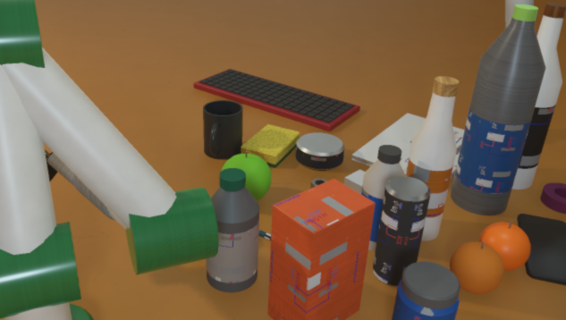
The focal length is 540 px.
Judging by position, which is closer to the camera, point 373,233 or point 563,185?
point 373,233

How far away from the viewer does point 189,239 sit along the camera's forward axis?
1.725 feet

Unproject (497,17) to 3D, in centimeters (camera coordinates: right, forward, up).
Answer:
(80.9, 199.4, 53.7)

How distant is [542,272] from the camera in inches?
27.69

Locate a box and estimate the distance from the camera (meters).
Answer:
(318, 258), 0.539 meters

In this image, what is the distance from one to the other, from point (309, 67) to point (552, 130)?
1.949 feet

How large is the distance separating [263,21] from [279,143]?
92.3cm

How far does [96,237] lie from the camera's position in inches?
29.14

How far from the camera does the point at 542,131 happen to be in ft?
2.793

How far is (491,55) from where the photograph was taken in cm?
73.8

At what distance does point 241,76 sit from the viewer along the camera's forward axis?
4.139 ft

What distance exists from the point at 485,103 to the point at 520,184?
21.6cm

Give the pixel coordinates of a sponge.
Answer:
(272, 144)

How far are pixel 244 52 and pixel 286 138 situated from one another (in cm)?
57.6

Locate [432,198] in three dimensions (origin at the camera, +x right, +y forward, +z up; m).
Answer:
(0.203, 0.730, -0.053)

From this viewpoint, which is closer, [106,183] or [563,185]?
[106,183]

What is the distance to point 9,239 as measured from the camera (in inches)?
18.62

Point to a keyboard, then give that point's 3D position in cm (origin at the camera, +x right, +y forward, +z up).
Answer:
(279, 98), at (-0.7, 115.3, 13.2)

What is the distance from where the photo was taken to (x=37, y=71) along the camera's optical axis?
0.469 metres
